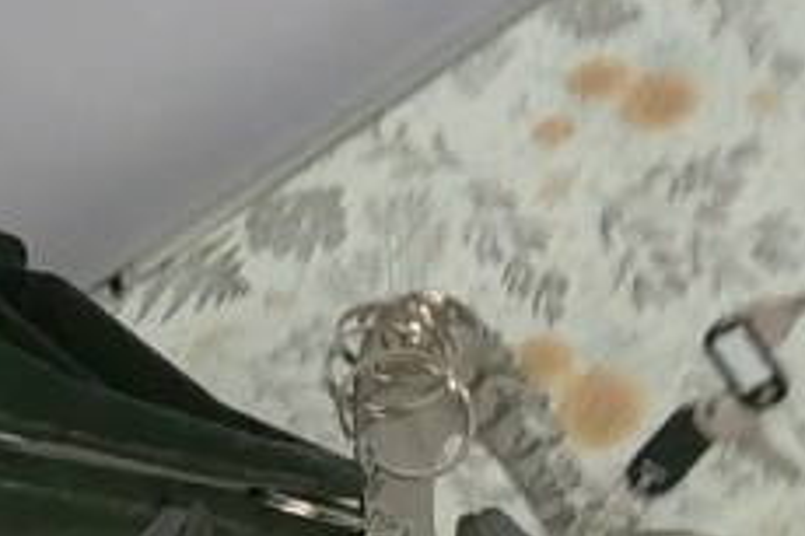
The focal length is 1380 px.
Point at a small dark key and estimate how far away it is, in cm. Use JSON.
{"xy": [673, 450], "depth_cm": 57.0}
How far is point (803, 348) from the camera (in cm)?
57.5
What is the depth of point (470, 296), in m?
0.664
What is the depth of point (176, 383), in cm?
22.6
